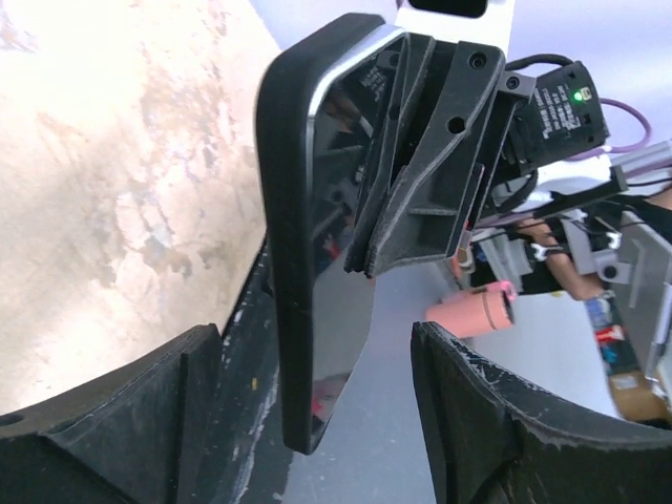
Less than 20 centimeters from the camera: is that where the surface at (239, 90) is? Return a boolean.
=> False
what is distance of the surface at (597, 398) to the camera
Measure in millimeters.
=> Depth: 2509 millimeters.
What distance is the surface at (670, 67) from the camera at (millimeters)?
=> I'd estimate 608 millimeters.
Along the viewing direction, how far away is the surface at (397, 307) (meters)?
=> The surface at (397, 307) sits about 0.690 meters away.
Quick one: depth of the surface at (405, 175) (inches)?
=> The depth is 7.2 inches.
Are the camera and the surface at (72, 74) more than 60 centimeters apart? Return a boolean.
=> False
